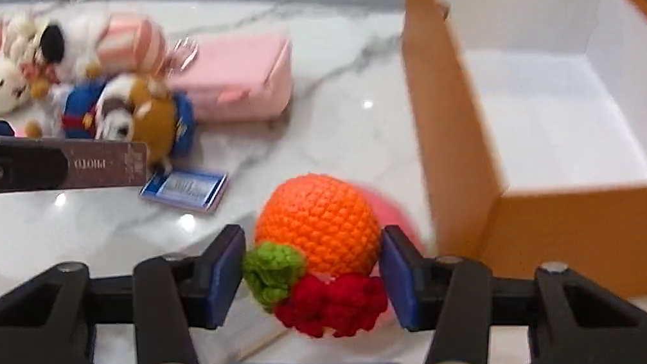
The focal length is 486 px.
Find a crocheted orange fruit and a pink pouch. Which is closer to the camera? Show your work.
Crocheted orange fruit: pixel (319, 220), depth ≈ 13.5 cm
Pink pouch: pixel (245, 76), depth ≈ 38.3 cm
Compare the depths: 13.5 < 38.3
Closer to the camera: crocheted orange fruit
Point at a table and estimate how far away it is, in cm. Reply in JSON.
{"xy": [355, 89], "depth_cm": 45.3}
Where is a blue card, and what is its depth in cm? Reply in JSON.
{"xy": [187, 188], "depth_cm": 35.7}
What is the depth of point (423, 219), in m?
0.336
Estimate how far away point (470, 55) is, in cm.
47.8
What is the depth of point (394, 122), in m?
0.417
